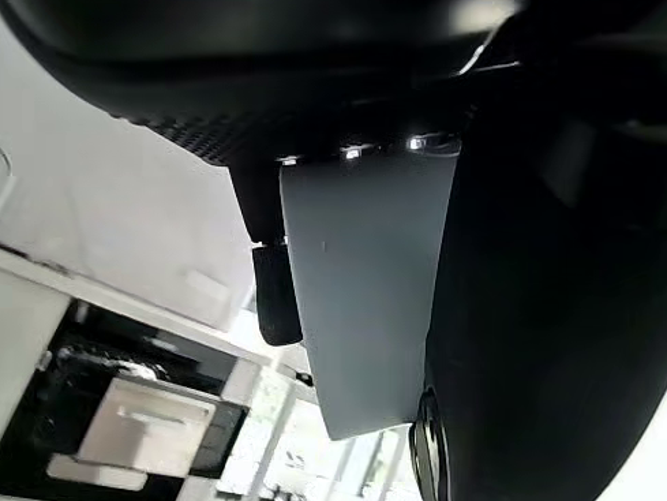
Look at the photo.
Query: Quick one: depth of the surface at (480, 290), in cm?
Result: 6.5 centimetres.
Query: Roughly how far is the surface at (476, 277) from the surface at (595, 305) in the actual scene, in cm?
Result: 1.7 centimetres.
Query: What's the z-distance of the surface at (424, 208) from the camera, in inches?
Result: 3.7 inches.
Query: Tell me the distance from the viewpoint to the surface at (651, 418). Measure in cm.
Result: 6.6 centimetres.
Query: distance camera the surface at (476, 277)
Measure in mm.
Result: 65 millimetres.
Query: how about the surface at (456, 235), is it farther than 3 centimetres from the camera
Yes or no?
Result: Yes.
